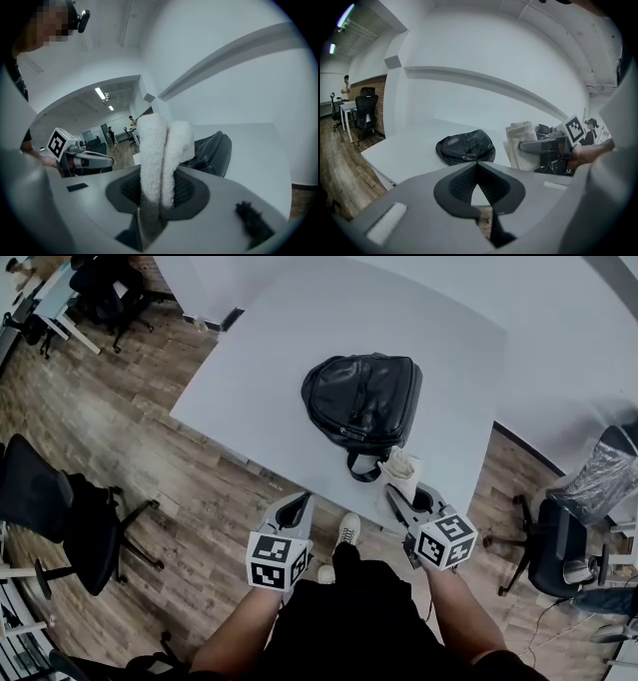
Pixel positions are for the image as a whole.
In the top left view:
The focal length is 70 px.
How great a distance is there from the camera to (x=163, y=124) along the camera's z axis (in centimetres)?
9.0

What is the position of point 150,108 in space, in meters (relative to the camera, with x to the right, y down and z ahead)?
(-0.297, -0.620, 2.359)

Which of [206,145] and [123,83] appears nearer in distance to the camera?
[206,145]

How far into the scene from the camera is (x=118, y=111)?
5.275 metres

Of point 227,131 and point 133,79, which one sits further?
point 133,79

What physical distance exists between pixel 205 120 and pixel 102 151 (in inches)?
72.26

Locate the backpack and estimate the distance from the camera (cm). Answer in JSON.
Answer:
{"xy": [213, 151], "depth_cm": 21.3}

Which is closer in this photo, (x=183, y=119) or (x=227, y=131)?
(x=227, y=131)

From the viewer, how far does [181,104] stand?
126.1 cm

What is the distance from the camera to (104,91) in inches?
129.52

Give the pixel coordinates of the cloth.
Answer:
(159, 159)

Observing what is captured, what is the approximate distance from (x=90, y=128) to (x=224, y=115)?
7007 millimetres

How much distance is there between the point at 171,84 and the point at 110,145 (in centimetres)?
609.9

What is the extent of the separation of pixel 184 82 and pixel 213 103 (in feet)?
1.788

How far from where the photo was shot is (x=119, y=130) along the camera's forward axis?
526.4 centimetres

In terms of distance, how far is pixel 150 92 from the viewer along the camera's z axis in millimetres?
1524

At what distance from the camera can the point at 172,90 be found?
1317 mm

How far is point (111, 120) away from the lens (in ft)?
16.580

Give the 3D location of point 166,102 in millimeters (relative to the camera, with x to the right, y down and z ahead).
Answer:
(149, -541, 1622)
